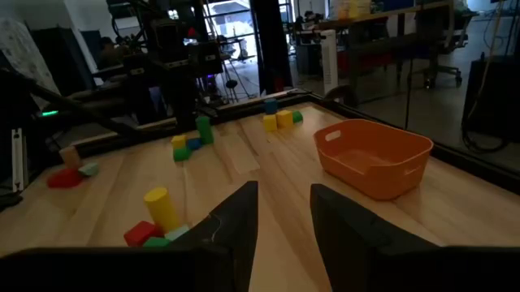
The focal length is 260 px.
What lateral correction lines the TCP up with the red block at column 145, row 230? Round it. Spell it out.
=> left: fifteen centimetres
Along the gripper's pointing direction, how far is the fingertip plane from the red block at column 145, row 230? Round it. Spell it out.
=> seventeen centimetres
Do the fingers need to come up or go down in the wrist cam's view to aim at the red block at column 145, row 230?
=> down
